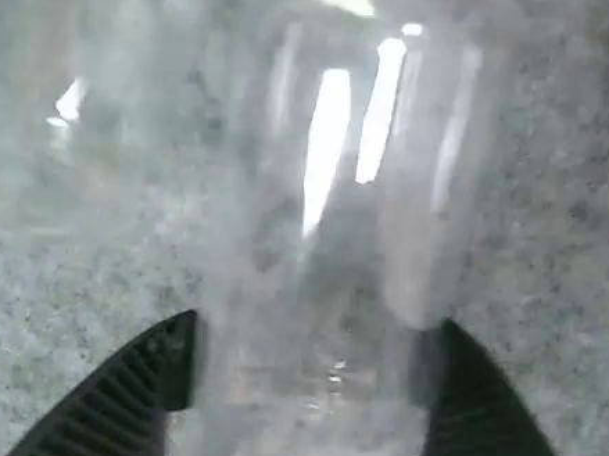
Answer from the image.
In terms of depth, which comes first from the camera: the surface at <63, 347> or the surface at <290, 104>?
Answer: surface at <290, 104>
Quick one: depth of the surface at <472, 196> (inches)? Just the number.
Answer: 4.9
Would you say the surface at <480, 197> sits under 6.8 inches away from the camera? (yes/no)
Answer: Yes.
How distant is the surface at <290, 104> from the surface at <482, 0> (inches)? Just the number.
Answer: 1.5
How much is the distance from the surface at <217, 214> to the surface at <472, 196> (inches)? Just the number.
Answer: 2.0
